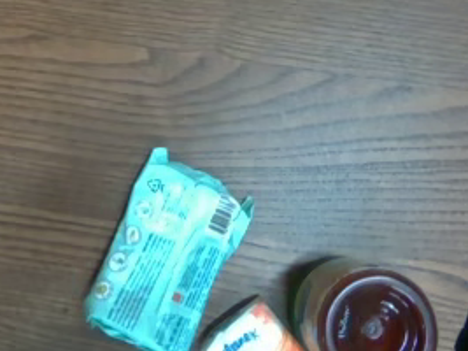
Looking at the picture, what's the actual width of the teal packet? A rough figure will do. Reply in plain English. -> The true width of the teal packet is 0.07m.
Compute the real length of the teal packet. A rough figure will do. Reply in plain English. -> Taking its longest dimension, the teal packet measures about 0.12m.
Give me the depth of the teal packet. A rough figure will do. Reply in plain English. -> The teal packet appears at a camera distance of 0.36m.
